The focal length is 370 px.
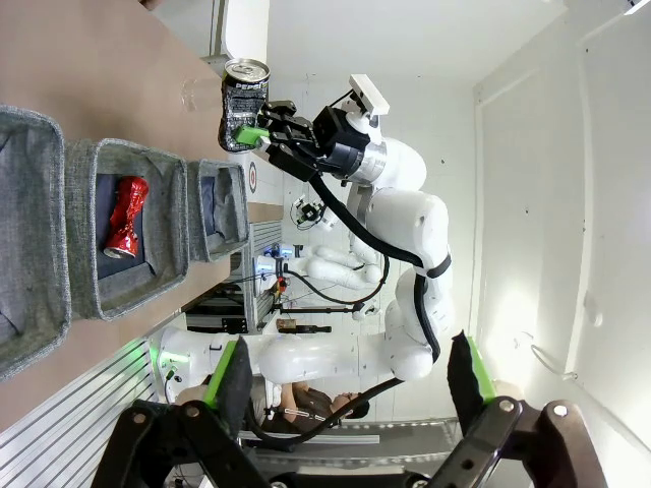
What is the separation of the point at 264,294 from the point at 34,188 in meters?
2.099

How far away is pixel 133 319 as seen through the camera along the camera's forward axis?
571 millimetres

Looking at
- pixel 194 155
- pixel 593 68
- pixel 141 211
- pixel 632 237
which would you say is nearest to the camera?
pixel 141 211

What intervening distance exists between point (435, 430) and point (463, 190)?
2779mm

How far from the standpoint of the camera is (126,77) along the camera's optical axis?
504 mm

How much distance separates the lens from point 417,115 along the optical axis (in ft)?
11.554

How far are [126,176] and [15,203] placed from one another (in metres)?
0.229

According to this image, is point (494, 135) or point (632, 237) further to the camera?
point (494, 135)

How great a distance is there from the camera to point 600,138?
66.54 inches

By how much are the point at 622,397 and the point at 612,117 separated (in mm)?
1567

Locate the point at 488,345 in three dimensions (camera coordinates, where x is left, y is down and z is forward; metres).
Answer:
(-1.604, 0.946, 3.359)

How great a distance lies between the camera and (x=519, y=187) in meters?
2.794

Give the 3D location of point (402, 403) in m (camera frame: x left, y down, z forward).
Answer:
(-0.878, 1.804, 4.040)

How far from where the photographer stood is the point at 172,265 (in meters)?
0.637

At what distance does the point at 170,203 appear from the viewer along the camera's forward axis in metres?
0.623

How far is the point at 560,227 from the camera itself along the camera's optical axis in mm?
2198

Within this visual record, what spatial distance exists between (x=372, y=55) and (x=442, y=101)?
3.127 feet

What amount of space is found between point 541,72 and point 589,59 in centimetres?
60.4

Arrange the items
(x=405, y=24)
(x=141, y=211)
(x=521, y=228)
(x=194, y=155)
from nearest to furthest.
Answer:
(x=141, y=211)
(x=194, y=155)
(x=405, y=24)
(x=521, y=228)

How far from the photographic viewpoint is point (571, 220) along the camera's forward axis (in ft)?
6.821

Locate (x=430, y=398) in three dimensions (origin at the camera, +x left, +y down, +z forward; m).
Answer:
(-1.215, 1.745, 4.005)
